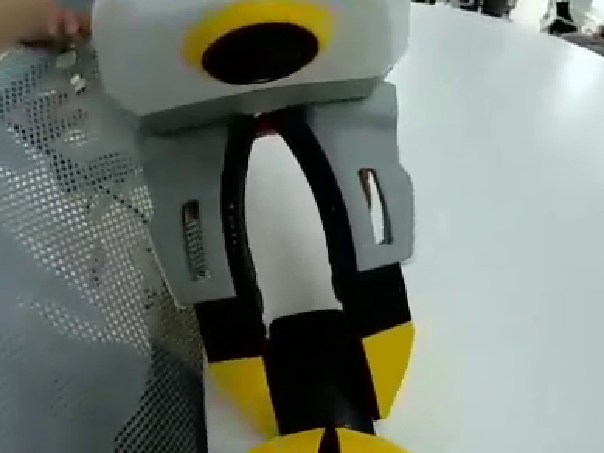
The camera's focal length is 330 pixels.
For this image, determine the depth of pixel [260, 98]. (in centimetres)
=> about 7.8 cm
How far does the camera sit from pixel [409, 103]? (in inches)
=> about 11.0 in
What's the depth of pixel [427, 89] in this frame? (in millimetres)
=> about 297 mm
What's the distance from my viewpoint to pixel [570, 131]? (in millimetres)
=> about 267 mm
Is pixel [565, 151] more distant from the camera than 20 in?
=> no
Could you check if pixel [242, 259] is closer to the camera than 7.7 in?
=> yes
